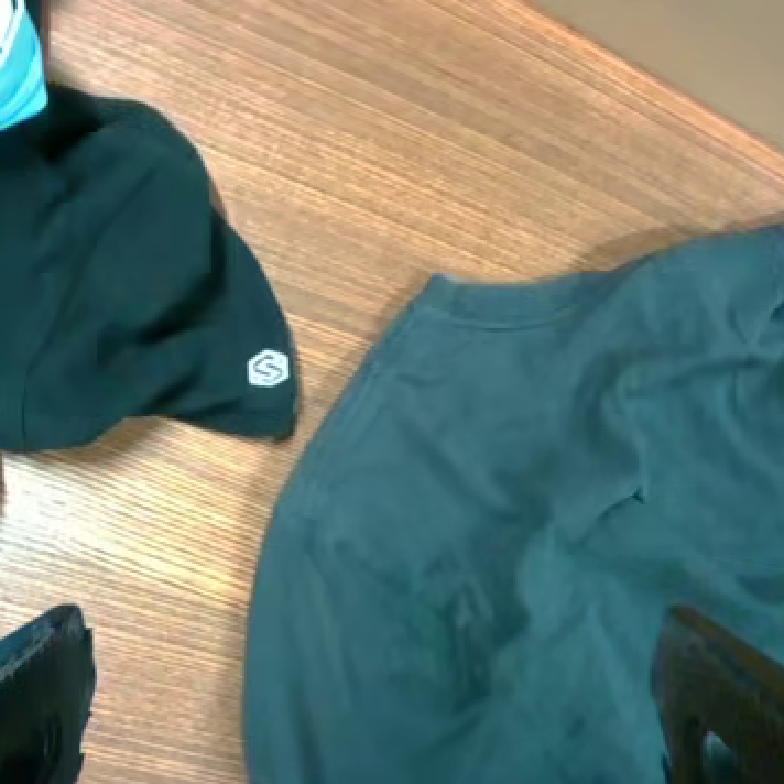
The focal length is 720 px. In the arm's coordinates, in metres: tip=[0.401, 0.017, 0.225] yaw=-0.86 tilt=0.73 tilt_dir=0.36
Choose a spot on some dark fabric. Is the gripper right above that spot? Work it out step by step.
Dark fabric: at (102, 278)
Where the gripper would land: (216, 574)
Gap right in the picture ≈ -0.056 m
Gap up in the picture ≈ 0.121 m
Picture right, in the arm's axes = (cos(yaw), sin(yaw)) = (cos(-0.86), sin(-0.86)) = (0.652, -0.758)
Picture up, in the arm's axes = (-sin(yaw), cos(yaw)) = (0.758, 0.652)
Move = gap right × picture right + gap up × picture up = -0.056 × (0.652, -0.758) + 0.121 × (0.758, 0.652) = (0.055, 0.121) m
New position = tip + move = (0.401, 0.017) + (0.055, 0.121) = (0.456, 0.138) m
Length of the move = √(0.055² + 0.121²) = 0.133 m
Lined up (within 0.02 m)? 0.133 ≥ 0.02, so no
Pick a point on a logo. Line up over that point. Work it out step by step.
Logo: at (269, 366)
Where the gripper would land: (216, 574)
Gap right in the picture ≈ 0.018 m
Gap up in the picture ≈ 0.094 m
Picture right, in the arm's axes = (cos(yaw), sin(yaw)) = (cos(-0.86), sin(-0.86)) = (0.652, -0.758)
Picture up, in the arm's axes = (-sin(yaw), cos(yaw)) = (0.758, 0.652)
Move = gap right × picture right + gap up × picture up = 0.018 × (0.652, -0.758) + 0.094 × (0.758, 0.652) = (0.083, 0.048) m
New position = tip + move = (0.401, 0.017) + (0.083, 0.048) = (0.484, 0.065) m
Length of the move = √(0.083² + 0.048²) = 0.096 m
Lined up already (within 0.02 m)? 0.096 ≥ 0.02, so no
